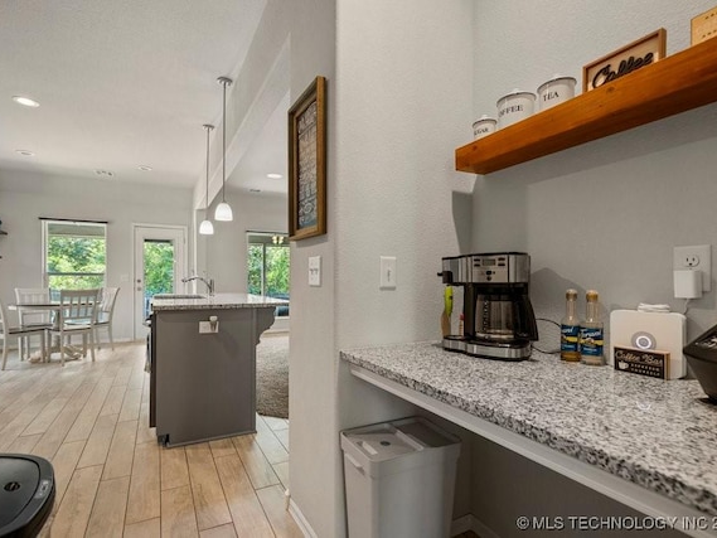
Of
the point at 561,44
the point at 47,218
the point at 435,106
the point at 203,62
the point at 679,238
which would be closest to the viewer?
the point at 679,238

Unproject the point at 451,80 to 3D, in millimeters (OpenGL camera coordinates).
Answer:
(399, 814, -1638)

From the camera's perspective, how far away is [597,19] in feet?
4.05

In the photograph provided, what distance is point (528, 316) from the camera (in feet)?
4.24

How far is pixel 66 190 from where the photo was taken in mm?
5708

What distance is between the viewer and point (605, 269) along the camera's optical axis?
4.00 ft

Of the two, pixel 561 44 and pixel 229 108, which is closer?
pixel 561 44

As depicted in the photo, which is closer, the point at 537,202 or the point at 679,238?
the point at 679,238

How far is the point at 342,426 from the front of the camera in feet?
4.53

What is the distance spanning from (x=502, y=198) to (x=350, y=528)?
1370 mm

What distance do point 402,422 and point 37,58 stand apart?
343 cm

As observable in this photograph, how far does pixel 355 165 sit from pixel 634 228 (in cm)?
90

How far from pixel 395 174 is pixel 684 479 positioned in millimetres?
1200

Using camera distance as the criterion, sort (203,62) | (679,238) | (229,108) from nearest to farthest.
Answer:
(679,238) < (203,62) < (229,108)

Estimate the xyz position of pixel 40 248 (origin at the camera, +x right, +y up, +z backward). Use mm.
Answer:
(-4886, 309, -5594)

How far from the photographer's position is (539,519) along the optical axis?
1345 millimetres

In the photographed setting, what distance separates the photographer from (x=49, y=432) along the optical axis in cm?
261

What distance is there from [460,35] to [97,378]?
180 inches

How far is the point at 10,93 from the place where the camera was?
10.1ft

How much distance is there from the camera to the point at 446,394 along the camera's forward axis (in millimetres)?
915

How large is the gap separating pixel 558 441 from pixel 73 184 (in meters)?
7.19

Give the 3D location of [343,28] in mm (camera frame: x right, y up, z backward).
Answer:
(-57, 879, -1374)

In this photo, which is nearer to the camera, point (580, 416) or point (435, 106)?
point (580, 416)
